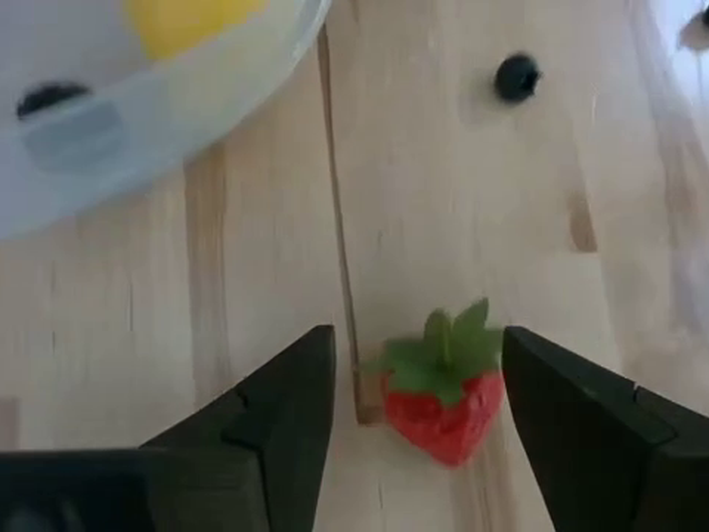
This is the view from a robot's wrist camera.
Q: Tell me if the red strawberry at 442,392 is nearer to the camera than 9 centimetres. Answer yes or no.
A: no
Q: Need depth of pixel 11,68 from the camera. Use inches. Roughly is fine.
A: ~6 inches
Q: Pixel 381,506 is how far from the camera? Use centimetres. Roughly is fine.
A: ~14 centimetres
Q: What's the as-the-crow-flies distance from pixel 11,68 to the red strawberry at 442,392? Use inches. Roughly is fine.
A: ~6 inches
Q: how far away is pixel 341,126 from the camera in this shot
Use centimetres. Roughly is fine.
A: ~16 centimetres
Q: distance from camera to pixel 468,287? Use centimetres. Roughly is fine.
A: ~15 centimetres
